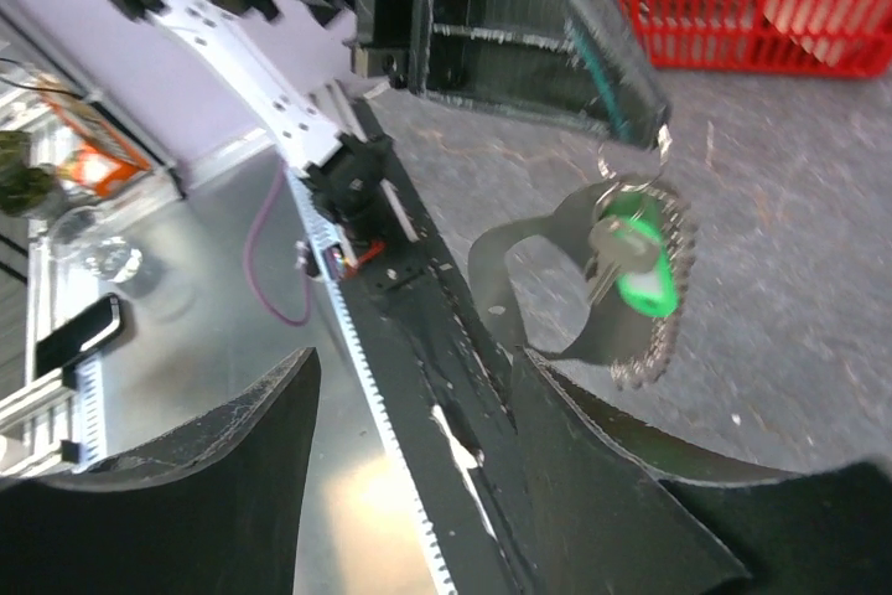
> How long do you think the dark phone is?
Roughly 14.8 cm.
